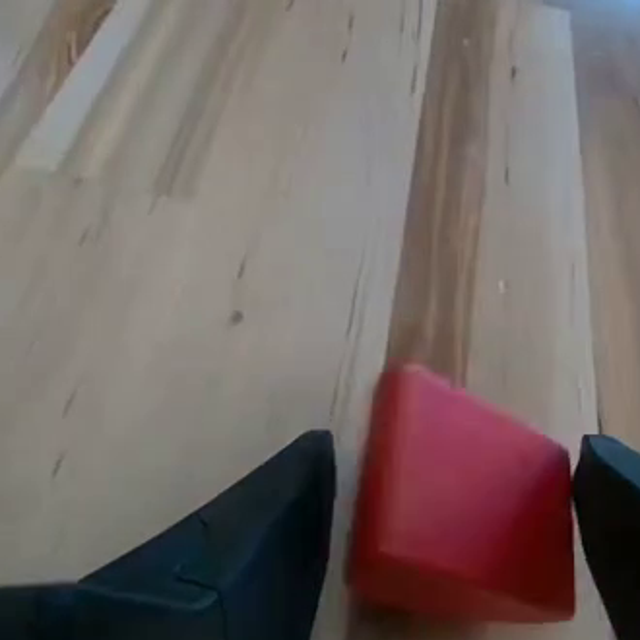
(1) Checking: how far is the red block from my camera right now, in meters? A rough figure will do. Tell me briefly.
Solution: That's 0.09 meters.
